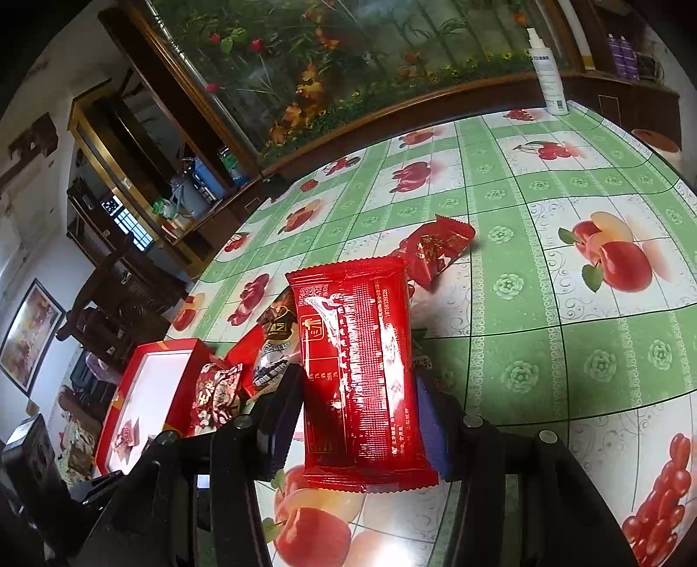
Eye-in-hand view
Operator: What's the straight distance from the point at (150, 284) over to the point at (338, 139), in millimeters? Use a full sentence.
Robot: Between the point at (150, 284) and the point at (338, 139), the distance is 3449 millimeters.
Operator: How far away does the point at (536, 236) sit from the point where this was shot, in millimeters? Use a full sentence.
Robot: The z-distance from the camera to the point at (536, 236) is 178 millimeters.
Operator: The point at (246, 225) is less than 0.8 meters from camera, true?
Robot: yes
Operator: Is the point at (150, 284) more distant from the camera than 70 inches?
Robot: yes
